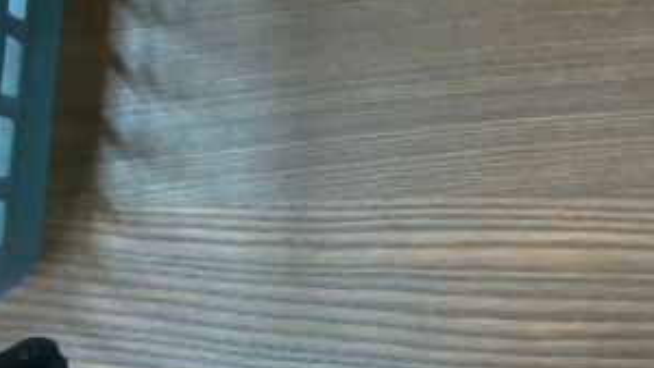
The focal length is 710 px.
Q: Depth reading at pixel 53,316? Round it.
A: Around 15 in.
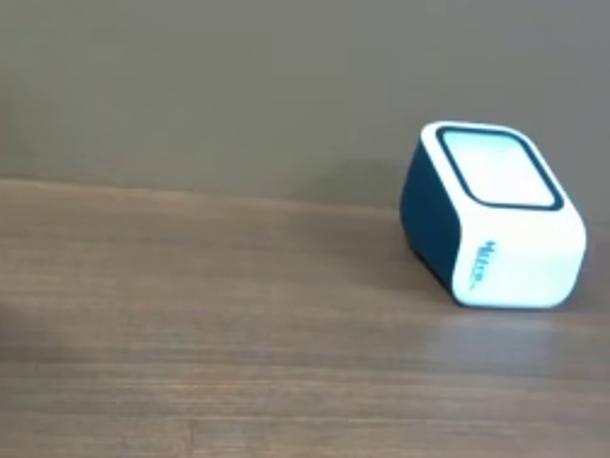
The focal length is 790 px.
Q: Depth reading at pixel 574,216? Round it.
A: Around 22 in.
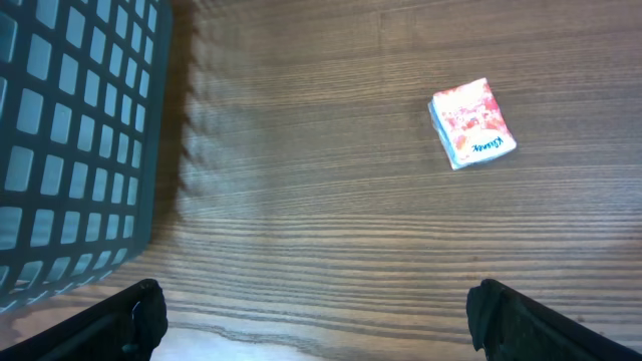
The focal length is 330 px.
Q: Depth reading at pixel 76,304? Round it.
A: Around 14 in.
